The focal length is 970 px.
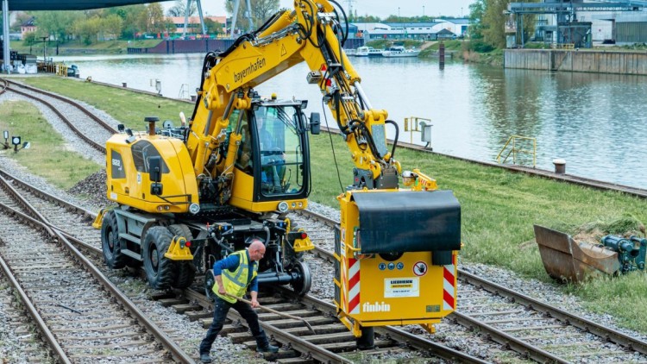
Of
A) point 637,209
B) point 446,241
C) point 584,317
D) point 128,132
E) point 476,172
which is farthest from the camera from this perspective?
point 476,172

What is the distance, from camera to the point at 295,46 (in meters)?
12.9

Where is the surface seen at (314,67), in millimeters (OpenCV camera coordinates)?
(-115, -1457, 12406)

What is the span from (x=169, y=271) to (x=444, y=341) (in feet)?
15.0

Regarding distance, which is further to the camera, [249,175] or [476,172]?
[476,172]

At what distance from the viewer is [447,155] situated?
113 ft

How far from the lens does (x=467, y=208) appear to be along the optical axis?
77.0 ft

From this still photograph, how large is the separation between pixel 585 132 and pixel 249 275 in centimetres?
4238

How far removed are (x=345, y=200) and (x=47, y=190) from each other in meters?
17.7

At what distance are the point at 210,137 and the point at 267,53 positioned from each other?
2.16 metres

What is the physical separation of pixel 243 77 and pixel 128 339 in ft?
13.6

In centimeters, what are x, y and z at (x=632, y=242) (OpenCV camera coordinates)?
(519, 102, 1633)

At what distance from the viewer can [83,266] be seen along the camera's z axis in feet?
58.0

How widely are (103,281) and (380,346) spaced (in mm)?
5750

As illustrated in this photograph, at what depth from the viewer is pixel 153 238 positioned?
15336 millimetres

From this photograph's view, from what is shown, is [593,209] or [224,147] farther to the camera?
[593,209]

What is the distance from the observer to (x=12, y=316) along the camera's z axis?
46.6ft

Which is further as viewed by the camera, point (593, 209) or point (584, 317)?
point (593, 209)

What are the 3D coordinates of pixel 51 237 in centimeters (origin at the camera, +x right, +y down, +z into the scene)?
(-564, 115, 2017)

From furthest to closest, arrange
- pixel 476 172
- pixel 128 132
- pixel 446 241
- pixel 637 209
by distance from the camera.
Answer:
pixel 476 172
pixel 637 209
pixel 128 132
pixel 446 241

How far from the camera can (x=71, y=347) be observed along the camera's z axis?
1270cm

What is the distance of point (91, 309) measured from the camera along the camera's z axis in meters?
14.8

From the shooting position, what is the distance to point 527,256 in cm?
1759
